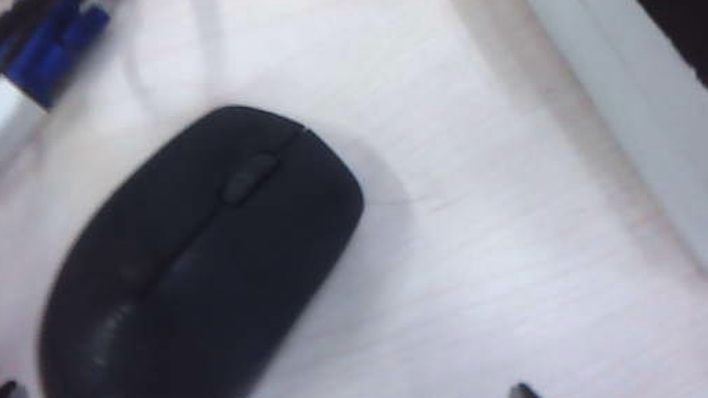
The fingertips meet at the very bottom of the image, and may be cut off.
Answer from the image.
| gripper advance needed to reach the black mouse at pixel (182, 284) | 0.051m |
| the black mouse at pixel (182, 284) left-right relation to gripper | Left |
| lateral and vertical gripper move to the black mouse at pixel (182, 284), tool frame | 0.026m left, then 0.025m down |
